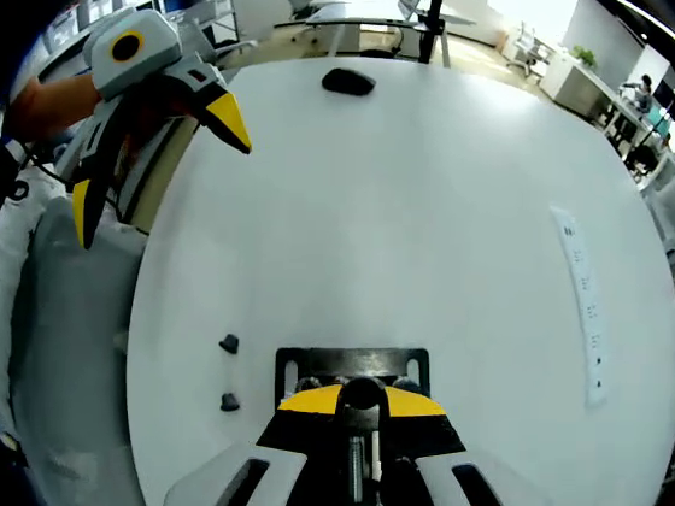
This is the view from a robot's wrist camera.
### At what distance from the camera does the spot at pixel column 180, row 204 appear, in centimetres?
30 cm

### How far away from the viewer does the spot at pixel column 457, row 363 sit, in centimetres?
21 cm

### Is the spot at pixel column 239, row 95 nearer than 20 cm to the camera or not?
no

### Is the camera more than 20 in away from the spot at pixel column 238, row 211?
no

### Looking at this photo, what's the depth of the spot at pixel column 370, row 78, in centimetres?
39 cm

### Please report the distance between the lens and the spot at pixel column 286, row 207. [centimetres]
29 cm

